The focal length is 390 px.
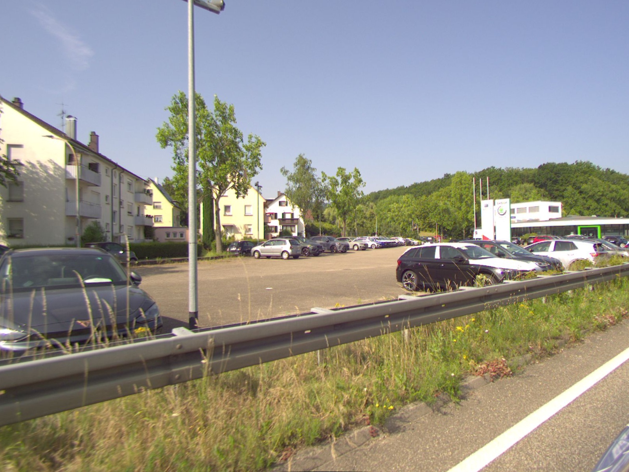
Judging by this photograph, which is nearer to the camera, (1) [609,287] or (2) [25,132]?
(1) [609,287]

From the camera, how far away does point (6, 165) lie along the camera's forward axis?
30.2 meters

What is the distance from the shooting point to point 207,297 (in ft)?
34.9

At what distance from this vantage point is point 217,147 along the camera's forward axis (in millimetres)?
28689

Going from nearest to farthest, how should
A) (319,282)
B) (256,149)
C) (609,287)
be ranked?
(609,287), (319,282), (256,149)

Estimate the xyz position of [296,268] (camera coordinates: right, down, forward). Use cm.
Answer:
(-93, 159, 2027)

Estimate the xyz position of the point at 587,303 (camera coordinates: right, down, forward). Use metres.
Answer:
(4.85, 1.14, 6.79)

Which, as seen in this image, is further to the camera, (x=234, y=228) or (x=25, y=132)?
(x=234, y=228)

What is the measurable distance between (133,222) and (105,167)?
31.8 feet

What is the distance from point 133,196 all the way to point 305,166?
21508mm

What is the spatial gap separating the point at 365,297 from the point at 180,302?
190 inches

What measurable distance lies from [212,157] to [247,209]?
29.3m

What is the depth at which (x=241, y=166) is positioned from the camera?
32.5 metres

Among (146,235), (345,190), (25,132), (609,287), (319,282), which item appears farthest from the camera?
(345,190)

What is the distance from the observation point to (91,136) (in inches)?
1717

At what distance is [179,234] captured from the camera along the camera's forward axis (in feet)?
188

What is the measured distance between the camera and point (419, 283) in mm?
12286

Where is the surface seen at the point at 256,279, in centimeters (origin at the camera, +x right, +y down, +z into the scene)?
(-218, 157, 1487)

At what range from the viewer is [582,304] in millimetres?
6892

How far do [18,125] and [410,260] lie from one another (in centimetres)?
3259

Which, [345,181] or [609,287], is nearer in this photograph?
[609,287]

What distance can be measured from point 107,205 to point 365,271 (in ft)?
105

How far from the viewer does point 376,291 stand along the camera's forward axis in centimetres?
1203
